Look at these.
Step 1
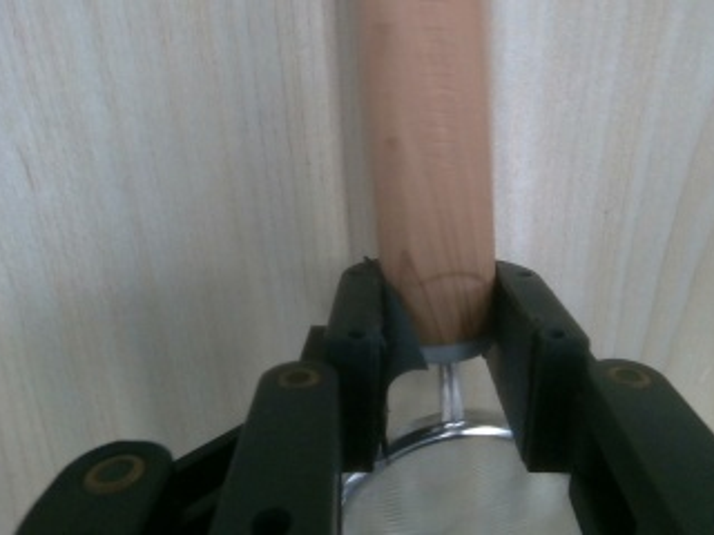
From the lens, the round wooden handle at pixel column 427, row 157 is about 8.4 cm away.
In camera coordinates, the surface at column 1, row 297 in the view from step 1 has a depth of 11.6 cm.
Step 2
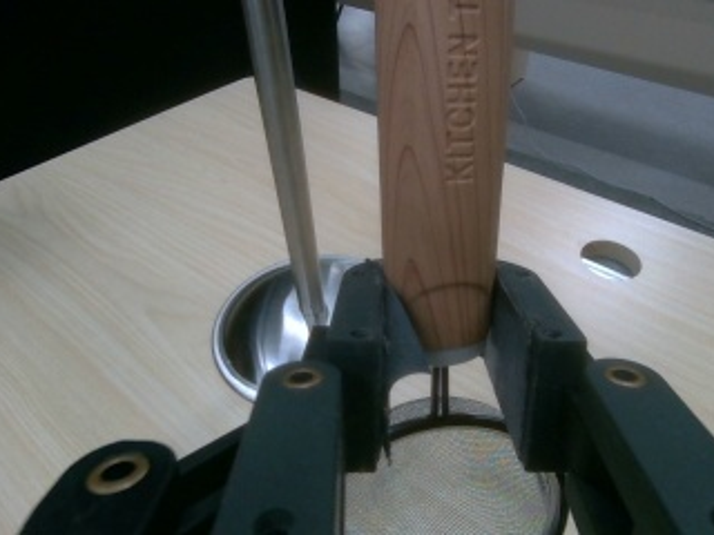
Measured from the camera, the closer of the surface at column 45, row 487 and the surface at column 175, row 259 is the surface at column 45, row 487.
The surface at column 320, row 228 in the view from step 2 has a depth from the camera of 44.2 cm.
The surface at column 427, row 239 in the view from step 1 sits 8.8 cm from the camera.
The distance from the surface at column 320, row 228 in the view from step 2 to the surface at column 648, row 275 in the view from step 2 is 28.3 cm.
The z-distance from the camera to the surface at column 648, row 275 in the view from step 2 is 38.4 cm.
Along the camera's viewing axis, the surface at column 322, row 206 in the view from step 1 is 11.2 cm out.
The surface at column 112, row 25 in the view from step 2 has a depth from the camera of 107.1 cm.
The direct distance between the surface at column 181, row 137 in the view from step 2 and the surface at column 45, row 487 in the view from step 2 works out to 39.9 cm.
